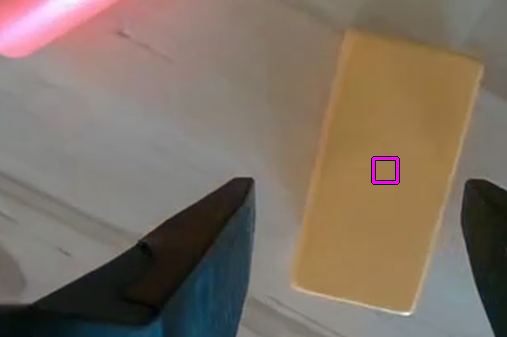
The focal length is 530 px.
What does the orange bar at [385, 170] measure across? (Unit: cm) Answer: roughly 3.1 centimetres
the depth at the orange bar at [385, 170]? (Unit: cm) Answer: roughly 11.6 centimetres
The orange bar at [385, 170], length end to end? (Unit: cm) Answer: roughly 6.0 centimetres
